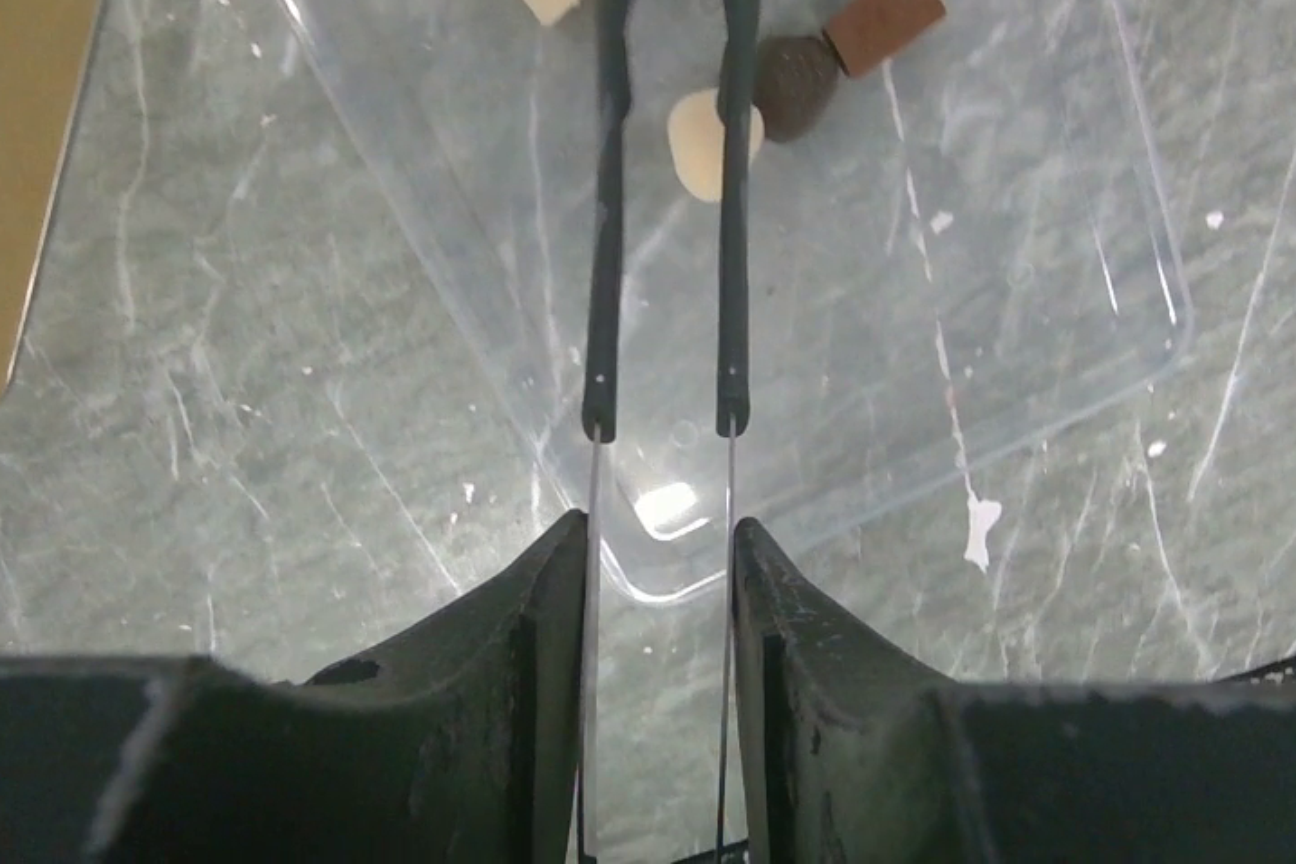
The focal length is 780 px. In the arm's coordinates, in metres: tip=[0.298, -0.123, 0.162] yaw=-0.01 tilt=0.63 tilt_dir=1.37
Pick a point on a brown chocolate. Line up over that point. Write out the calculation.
Brown chocolate: pixel (877, 40)
Going straight down, the gripper lands at: (626, 374)
Error right in the picture: about 0.081 m
Error up in the picture: about 0.113 m
Picture right, in the arm's axes = (cos(yaw), sin(yaw)) = (cos(-0.01), sin(-0.01)) = (1.000, -0.010)
Picture up, in the arm's axes = (-sin(yaw), cos(yaw)) = (0.010, 1.000)
Move = error right * picture right + error up * picture up = 0.081 * (1.000, -0.010) + 0.113 * (0.010, 1.000) = (0.082, 0.112) m
Goal = tip + move = (0.298, -0.123) + (0.082, 0.112) = (0.380, -0.011) m
Distance to move = sqrt(0.082^2 + 0.112^2) = 0.139 m
Lined up already (within 0.02 m)? 0.139 >= 0.02, so no
